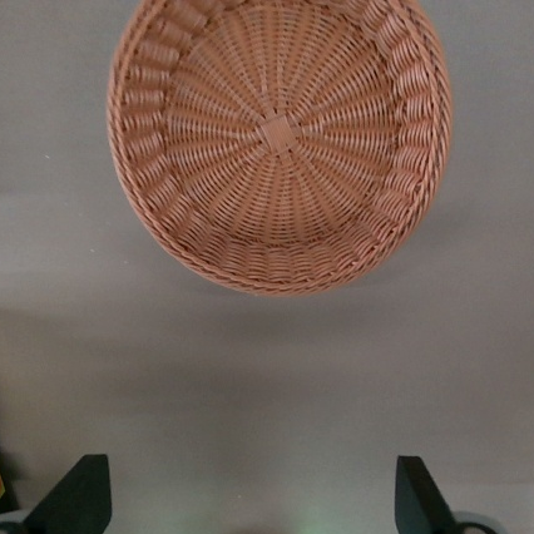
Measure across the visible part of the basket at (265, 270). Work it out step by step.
Actual size ≈ 29.1 cm
Opposite edges: (110, 147), (448, 147)
Size in the image = 448 − 110 = 338 px
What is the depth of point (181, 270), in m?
0.52
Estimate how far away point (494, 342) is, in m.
0.54
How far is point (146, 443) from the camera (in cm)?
60.4
